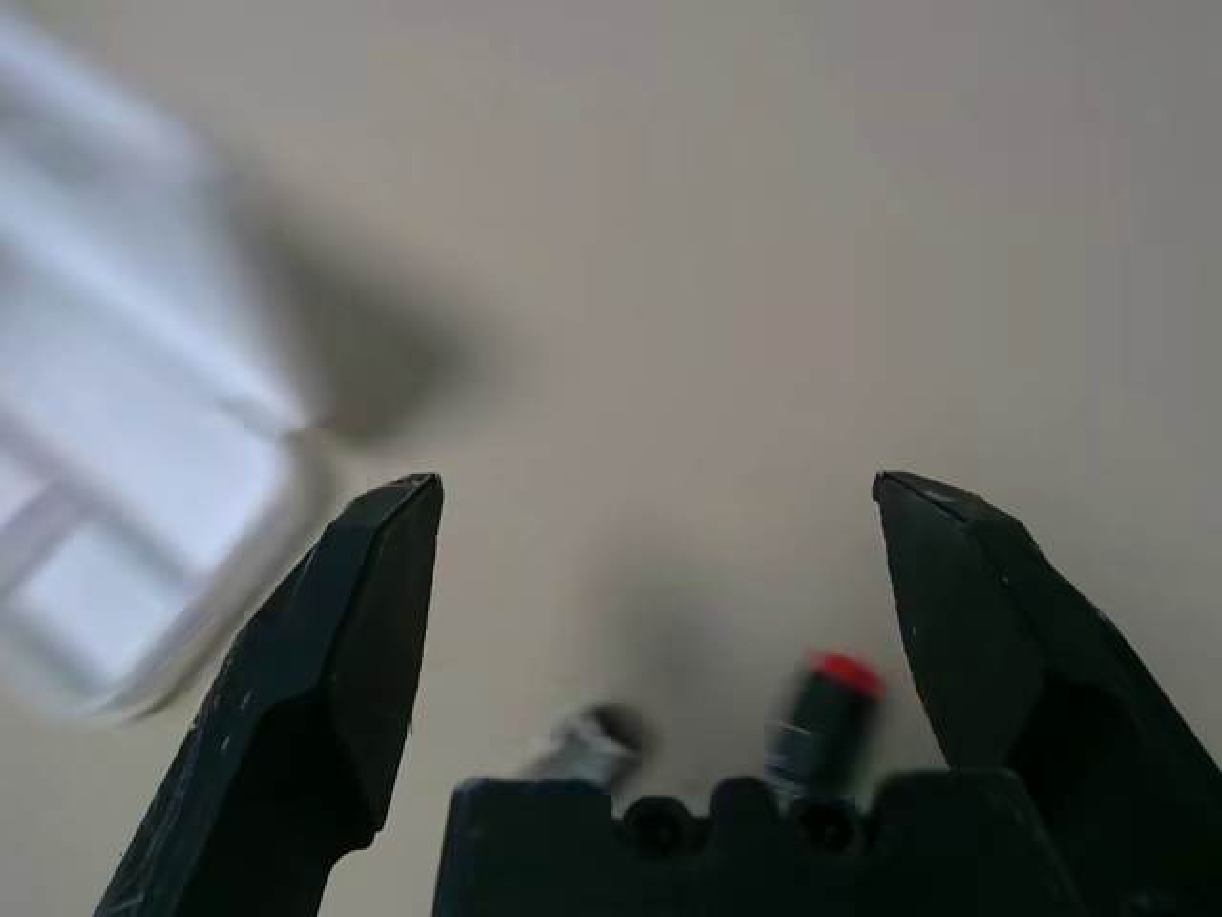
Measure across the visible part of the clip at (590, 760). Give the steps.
True size ≈ 2.0 cm
Edge pixels: (557, 729), (620, 788)
Apparent size = √((620 - 557)² + (788 - 729)²) = 86 px
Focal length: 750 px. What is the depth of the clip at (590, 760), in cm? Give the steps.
Depth = focal length × true size / apparent size = 750 × 2.0 / 86 = 17.4 cm
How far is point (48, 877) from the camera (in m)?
0.187
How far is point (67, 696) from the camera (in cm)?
20.1
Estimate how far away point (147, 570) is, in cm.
21.0
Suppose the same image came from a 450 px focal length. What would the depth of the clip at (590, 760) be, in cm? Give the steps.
Depth = focal length × true size / apparent size = 450 × 2.0 / 86 = 10.5 cm
